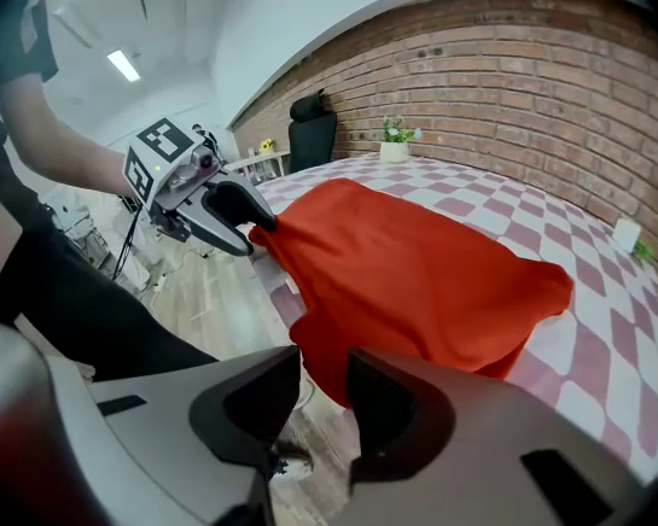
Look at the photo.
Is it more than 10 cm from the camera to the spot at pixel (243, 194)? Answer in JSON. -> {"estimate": true}
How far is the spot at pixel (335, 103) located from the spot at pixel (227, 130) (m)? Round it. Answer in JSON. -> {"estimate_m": 3.54}
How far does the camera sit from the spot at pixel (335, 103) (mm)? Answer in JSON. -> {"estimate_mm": 896}
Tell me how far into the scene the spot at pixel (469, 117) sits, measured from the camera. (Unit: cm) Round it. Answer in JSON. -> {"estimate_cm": 45}
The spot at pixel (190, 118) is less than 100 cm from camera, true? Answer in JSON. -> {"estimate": false}
